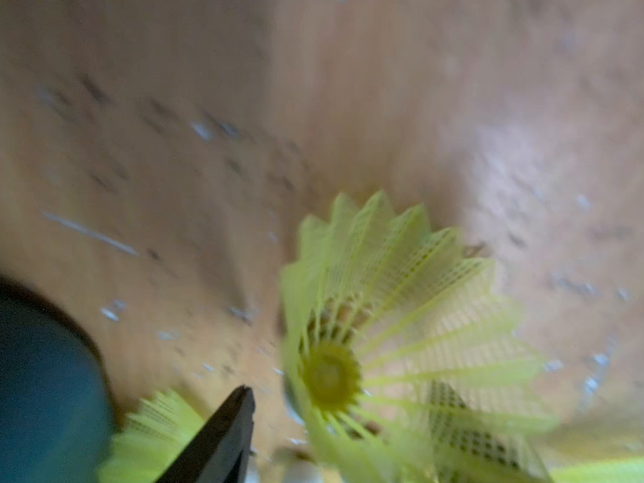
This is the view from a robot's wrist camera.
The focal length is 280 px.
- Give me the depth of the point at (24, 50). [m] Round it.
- 0.07 metres
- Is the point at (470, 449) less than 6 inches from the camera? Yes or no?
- Yes
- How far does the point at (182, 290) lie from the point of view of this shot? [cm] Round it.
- 11 centimetres
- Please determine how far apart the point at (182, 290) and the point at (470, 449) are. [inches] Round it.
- 4 inches
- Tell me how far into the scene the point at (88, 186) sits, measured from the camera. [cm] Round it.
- 9 centimetres
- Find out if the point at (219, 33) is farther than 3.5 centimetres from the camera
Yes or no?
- Yes
